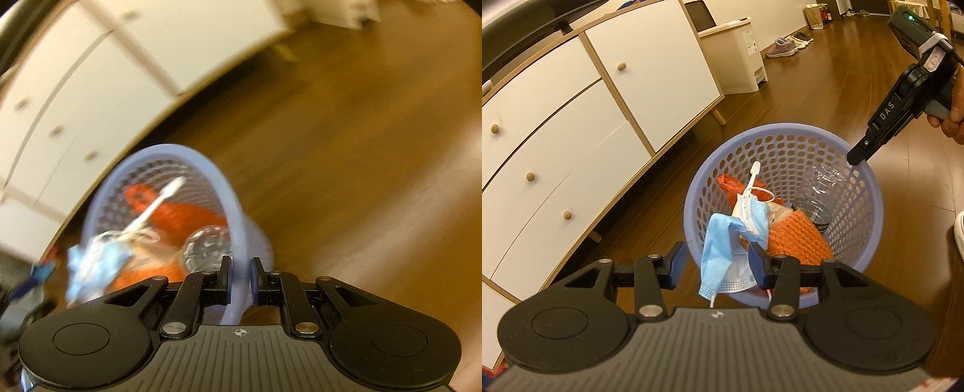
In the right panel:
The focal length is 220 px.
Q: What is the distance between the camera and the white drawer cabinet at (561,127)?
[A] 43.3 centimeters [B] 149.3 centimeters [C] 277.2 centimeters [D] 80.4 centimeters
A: A
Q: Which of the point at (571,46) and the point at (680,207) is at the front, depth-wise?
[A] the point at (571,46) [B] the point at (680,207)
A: A
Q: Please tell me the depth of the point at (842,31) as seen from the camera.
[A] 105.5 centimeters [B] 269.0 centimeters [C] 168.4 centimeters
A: C
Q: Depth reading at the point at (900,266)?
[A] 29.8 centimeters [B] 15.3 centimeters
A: A
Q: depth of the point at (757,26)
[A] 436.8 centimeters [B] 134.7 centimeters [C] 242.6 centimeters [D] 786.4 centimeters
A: B
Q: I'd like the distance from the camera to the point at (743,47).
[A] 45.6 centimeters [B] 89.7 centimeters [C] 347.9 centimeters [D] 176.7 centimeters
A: B
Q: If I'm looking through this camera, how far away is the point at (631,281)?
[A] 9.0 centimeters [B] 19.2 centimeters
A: A
